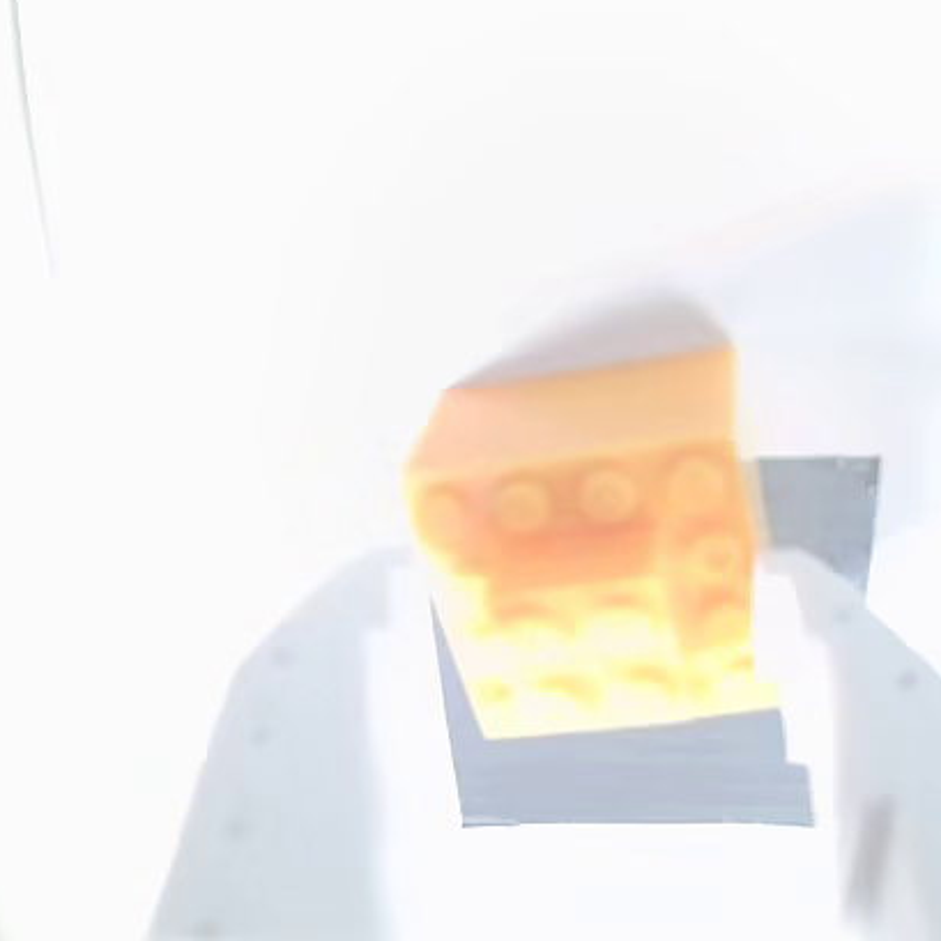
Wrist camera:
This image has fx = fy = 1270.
* **the orange Lego brick seen at (578, 502) camera distance:** 11.1 centimetres
* **the orange Lego brick seen at (578, 502) width across:** 2.9 centimetres
